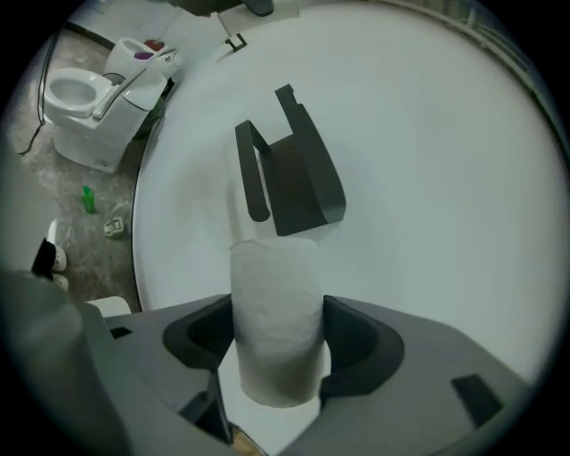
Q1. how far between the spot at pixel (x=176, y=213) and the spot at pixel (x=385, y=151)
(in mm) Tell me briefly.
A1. Roughly 504 mm.

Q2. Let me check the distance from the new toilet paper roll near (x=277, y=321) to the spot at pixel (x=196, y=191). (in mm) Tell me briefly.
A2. It's about 357 mm.

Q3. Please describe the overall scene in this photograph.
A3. A gripper holds a white roll between its two dark-padded jaws above a large white surface. A dark, open-sided holder with an upright arm rests on that surface. To the left, white toilets and a small green object can be seen on a grey floor.

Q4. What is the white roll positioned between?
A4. The white roll is between the two jaws of the gripper.

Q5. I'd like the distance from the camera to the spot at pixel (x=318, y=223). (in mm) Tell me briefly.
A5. Its depth is about 173 mm.

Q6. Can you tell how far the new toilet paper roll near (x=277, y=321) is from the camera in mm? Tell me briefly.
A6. Depth: 69 mm.

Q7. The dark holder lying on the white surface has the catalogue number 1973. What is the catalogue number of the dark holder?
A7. It is 1973.

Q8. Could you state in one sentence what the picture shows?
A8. The picture shows a gripper grasping a white roll near a dark holder on a white surface, with toilets visible in the background.

